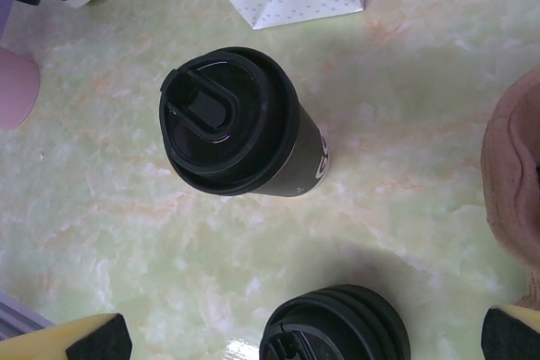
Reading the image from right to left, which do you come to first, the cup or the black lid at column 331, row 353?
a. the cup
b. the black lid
b. the black lid
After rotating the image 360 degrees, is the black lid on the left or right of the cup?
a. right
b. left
a. right
